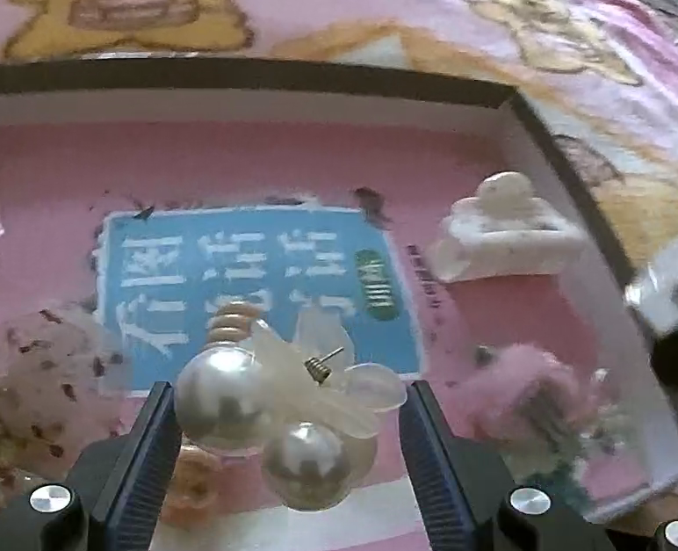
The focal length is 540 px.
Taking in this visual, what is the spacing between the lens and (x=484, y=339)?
0.22 metres

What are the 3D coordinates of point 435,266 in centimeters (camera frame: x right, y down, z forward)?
(4.2, -0.4, 23.6)

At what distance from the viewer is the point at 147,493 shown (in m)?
0.08

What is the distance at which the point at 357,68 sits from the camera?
26.0 centimetres

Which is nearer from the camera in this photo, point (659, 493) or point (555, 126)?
point (659, 493)

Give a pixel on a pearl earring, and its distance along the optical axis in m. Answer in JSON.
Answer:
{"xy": [254, 410], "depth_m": 0.101}

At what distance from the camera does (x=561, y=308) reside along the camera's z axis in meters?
0.24

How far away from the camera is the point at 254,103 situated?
25.7 centimetres

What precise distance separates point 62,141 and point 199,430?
0.19 m

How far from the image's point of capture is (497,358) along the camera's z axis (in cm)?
19.2

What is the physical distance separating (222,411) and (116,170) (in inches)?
6.54

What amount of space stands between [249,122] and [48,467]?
192 mm

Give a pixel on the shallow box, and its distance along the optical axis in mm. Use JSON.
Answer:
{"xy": [236, 75], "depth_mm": 246}

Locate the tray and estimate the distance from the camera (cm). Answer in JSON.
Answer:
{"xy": [494, 146], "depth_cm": 30.4}

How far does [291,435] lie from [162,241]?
0.434 ft

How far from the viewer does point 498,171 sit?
294 millimetres

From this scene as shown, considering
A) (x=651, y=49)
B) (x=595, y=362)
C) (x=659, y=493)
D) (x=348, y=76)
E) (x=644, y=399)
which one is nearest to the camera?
(x=659, y=493)

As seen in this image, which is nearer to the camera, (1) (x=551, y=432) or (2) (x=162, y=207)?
(1) (x=551, y=432)

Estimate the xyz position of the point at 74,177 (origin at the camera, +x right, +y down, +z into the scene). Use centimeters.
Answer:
(-11.8, -4.4, 21.9)

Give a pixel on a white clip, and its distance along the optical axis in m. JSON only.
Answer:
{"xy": [508, 230], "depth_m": 0.226}

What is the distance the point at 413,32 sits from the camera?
1.230 ft
